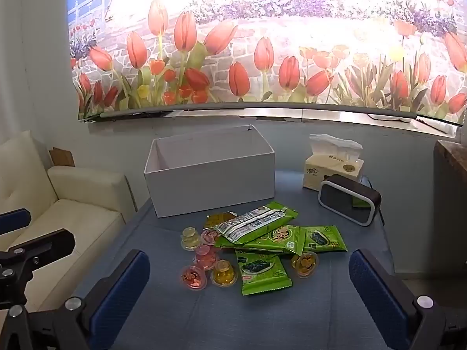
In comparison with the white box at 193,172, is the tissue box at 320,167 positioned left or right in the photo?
Right
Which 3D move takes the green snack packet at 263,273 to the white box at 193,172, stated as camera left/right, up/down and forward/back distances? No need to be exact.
Left 5 inches; up 7 inches; forward 5 inches
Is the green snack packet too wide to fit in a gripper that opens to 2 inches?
Yes
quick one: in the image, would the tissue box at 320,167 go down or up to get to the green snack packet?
Down
